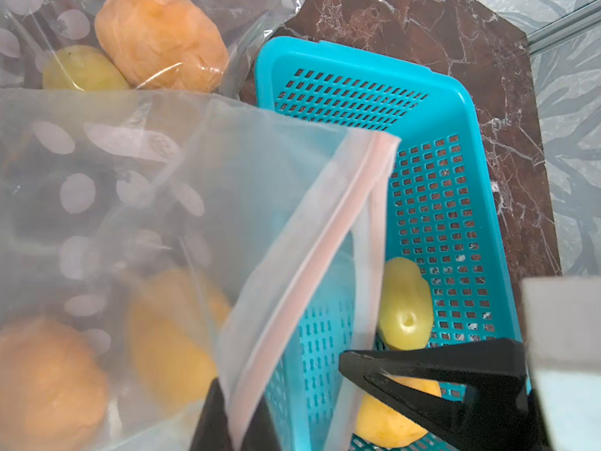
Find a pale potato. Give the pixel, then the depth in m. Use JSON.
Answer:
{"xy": [405, 313], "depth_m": 0.377}

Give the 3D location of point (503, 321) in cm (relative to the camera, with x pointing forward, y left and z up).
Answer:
(38.2, -18.6, -8.3)

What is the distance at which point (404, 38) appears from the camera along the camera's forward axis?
53.4 cm

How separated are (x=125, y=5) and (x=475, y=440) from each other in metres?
0.29

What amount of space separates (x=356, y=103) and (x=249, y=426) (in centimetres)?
32.6

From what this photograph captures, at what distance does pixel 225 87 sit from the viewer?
0.24m

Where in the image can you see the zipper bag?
[116, 210]

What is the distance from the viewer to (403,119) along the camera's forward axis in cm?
41.0

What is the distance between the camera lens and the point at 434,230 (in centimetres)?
41.8

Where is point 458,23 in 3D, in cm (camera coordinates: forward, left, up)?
(63.2, -26.2, 32.3)

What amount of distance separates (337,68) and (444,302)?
0.26 m

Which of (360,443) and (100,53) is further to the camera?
(360,443)

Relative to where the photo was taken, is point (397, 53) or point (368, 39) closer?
point (368, 39)

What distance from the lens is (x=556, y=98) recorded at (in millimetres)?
795

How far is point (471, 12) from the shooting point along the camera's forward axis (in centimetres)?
66.2

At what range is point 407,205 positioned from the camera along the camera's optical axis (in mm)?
437

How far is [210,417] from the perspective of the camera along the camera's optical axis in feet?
0.26

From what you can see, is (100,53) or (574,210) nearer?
(100,53)

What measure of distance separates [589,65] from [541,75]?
75mm
